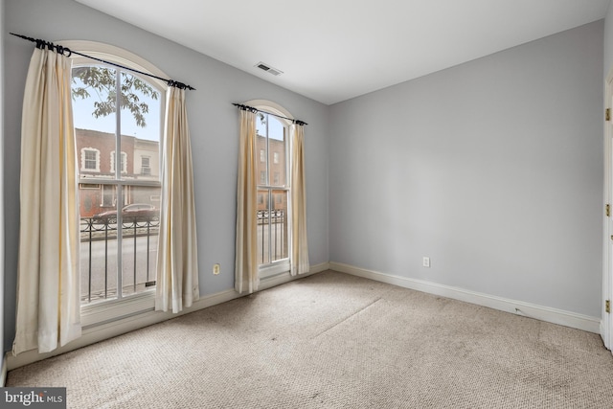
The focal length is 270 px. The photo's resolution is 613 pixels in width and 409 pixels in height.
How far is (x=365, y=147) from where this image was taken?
4016mm

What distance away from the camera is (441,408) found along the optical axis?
60.1 inches

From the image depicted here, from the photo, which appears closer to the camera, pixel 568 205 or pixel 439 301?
pixel 568 205

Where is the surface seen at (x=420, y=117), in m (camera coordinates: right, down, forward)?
(1.43, -1.10, 3.45)

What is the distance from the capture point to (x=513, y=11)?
2258 millimetres

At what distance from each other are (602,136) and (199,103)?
3.72 m

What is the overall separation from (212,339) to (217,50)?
110 inches

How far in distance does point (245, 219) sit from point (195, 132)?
1092 mm

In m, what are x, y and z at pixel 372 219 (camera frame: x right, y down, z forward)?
(0.95, 0.22, 3.97)

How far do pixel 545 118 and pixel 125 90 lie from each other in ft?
12.8

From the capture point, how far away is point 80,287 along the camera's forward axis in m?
2.21

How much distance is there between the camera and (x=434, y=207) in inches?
132

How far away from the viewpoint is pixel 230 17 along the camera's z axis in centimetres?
235

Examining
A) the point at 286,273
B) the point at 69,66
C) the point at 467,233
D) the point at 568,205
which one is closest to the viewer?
the point at 69,66

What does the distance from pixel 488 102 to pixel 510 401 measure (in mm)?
2717

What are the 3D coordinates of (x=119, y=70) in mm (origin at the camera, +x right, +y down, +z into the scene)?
(-1652, -1183, 2410)

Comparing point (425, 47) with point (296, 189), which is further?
point (296, 189)

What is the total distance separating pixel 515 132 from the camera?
9.05 feet

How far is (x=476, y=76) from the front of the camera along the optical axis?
9.84 feet

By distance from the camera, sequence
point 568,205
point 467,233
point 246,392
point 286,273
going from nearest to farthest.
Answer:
point 246,392
point 568,205
point 467,233
point 286,273

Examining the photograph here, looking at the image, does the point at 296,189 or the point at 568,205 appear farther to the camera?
the point at 296,189

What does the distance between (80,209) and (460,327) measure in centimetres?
343

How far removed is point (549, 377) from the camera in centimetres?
178
